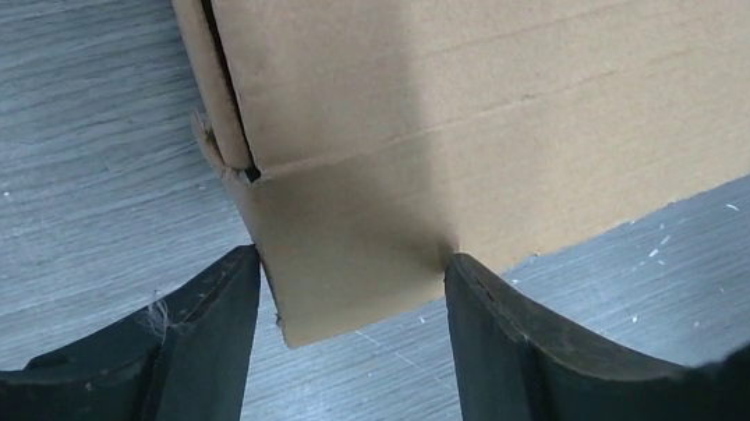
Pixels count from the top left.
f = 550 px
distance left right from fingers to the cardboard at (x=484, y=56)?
right: 3.3 cm

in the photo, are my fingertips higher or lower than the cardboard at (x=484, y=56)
lower

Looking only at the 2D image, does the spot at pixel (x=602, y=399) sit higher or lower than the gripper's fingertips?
lower

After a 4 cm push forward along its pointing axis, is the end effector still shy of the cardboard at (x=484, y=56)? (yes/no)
no

